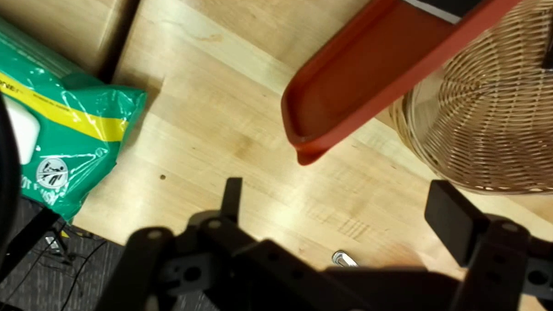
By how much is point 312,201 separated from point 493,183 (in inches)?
6.65

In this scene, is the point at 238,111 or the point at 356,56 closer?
the point at 356,56

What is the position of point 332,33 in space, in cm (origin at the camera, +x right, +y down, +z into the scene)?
(4.7, -10.3, 28.5)

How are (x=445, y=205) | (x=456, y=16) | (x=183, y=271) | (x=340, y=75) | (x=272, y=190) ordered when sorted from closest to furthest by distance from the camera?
(x=183, y=271), (x=445, y=205), (x=456, y=16), (x=340, y=75), (x=272, y=190)

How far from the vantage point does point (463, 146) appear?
0.287m

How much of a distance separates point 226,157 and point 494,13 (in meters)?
0.250

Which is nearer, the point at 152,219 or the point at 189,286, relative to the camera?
the point at 189,286

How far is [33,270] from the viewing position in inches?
72.73

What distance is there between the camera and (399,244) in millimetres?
395

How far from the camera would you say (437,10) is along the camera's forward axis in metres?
0.206

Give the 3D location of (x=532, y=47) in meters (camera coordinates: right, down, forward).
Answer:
(0.199, -0.084, 0.263)

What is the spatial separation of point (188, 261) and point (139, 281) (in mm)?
23

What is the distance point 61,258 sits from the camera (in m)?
1.791

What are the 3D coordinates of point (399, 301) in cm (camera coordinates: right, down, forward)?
(3.1, 3.7, 8.4)

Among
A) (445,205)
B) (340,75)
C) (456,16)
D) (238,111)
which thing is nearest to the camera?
(445,205)

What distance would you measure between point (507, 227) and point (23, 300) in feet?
8.387

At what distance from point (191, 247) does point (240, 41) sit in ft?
0.724

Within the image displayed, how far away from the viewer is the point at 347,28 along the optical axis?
27.4 centimetres

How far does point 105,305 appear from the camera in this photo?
0.079 metres

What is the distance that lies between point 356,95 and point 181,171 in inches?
8.30

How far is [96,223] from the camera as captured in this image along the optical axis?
390mm

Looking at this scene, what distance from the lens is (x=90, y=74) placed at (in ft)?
0.971

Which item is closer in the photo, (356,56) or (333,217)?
(356,56)
